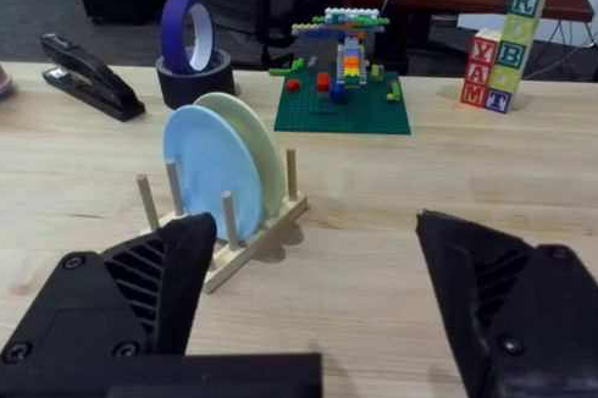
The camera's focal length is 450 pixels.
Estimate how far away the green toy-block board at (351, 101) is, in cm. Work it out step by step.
Physical size: about 15.8 cm
Edges: (279, 100), (402, 103)
Apparent size = sqrt((402 - 279)^2 + (103 - 100)^2) = 123 px
Depth = focal length * physical size / apparent size = 450 * 15.8 / 123 = 57.8 cm
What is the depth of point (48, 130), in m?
0.526
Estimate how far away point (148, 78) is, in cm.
63.0
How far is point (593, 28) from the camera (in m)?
2.580
